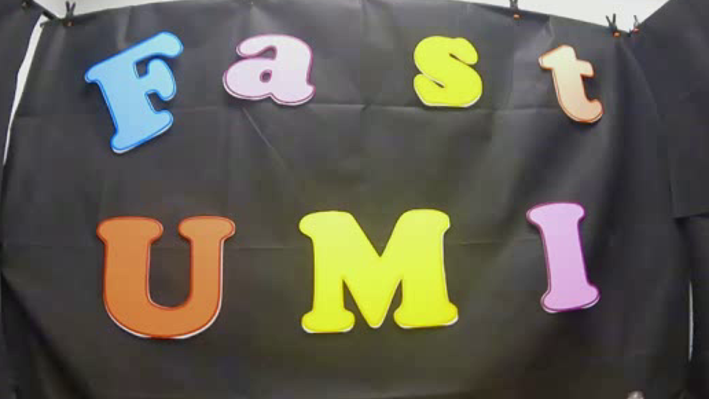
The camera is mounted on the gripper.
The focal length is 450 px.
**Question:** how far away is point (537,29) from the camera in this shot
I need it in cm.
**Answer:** approximately 118.2 cm

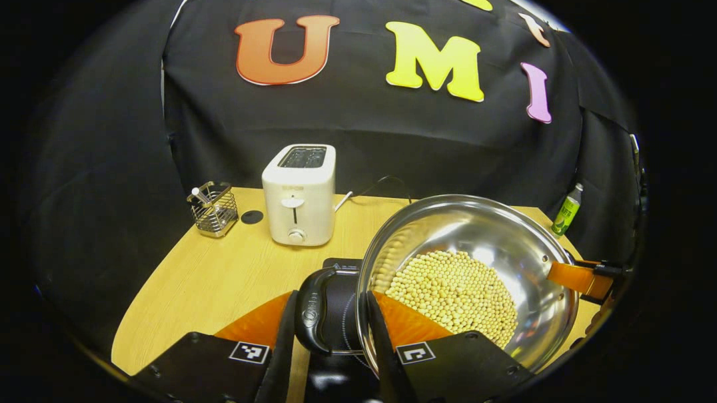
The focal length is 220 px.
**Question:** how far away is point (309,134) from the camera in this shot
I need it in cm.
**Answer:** approximately 56.1 cm

